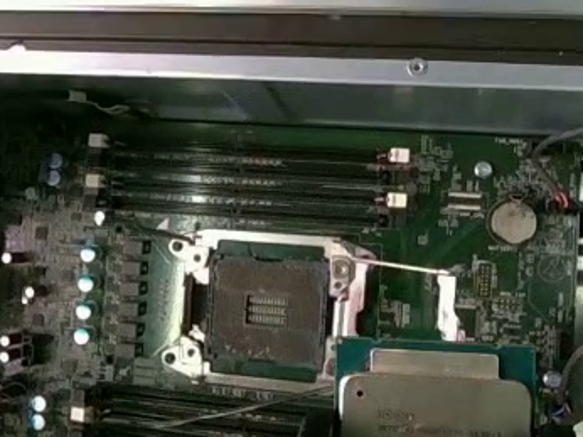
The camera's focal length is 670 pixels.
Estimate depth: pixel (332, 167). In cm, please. Around 31.7 centimetres.
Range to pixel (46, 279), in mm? The depth is 339 millimetres.
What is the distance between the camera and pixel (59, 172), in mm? The camera is 335 millimetres from pixel (59, 172).
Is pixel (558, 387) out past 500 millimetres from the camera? No.
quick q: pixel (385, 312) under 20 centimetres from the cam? No.
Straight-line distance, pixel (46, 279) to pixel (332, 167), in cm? I get 15.7 centimetres.
